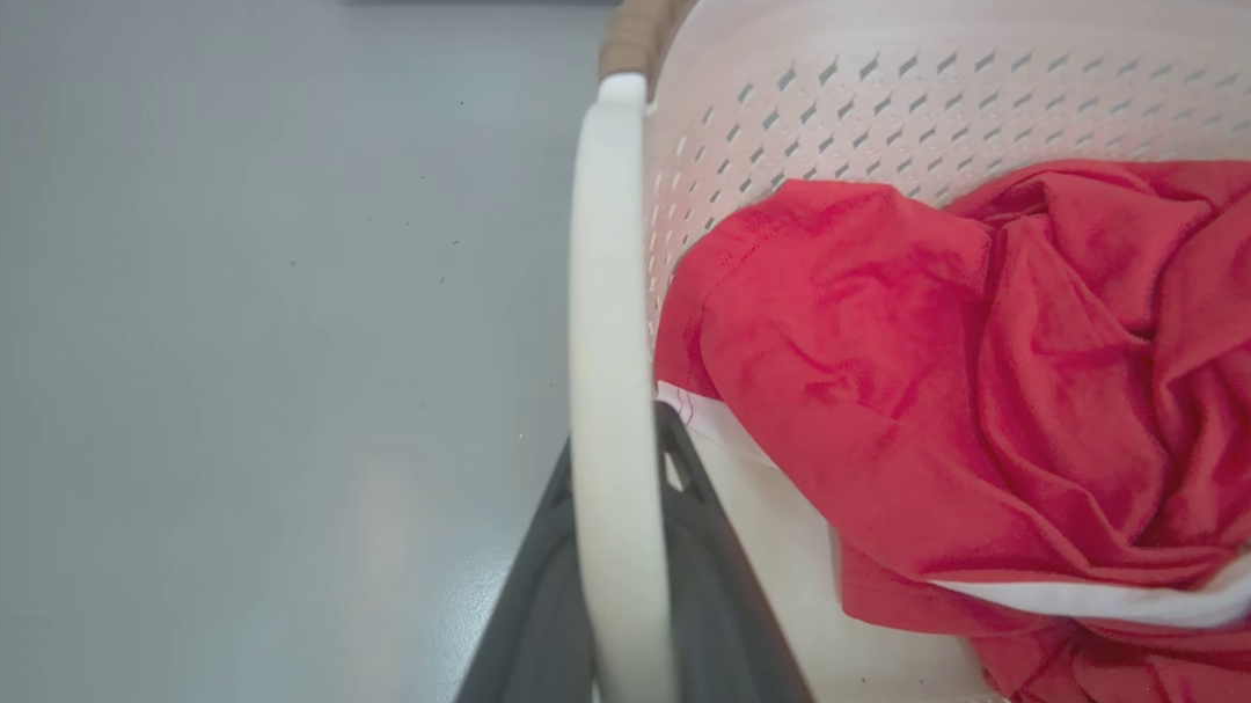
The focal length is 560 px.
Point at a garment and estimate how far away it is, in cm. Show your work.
Pixel: (1044, 372)
Endpoints: (1018, 173), (1018, 702)
Span in pixels = 702 - 173 = 529 px
Real span: about 18.6 cm
Depth = focal length * real span / span in pixels = 560 * 18.6 / 529 = 19.7 cm
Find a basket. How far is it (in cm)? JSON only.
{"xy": [921, 63], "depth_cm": 16.2}
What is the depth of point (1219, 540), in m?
0.15
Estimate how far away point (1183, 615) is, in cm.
14.7
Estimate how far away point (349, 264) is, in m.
0.25
